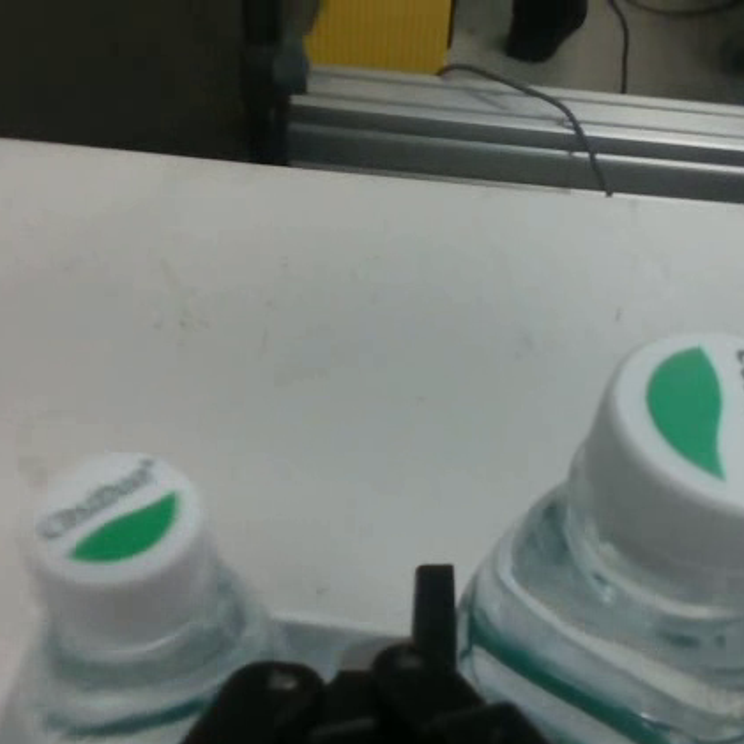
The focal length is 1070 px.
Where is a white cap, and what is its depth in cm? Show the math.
Location: (119, 552)
Edge pixels: (85, 462), (158, 639)
Size in the image = sqrt((158 - 85)^2 + (639 - 462)^2) = 191 px
True size ≈ 3.5 cm
Distance from the camera = focal length * true size / size in the image = 1070 * 3.5 / 191 = 19.6 cm
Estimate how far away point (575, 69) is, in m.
1.934
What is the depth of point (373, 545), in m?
0.413
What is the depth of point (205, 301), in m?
0.504
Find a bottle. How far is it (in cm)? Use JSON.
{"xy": [151, 622], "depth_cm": 19.1}
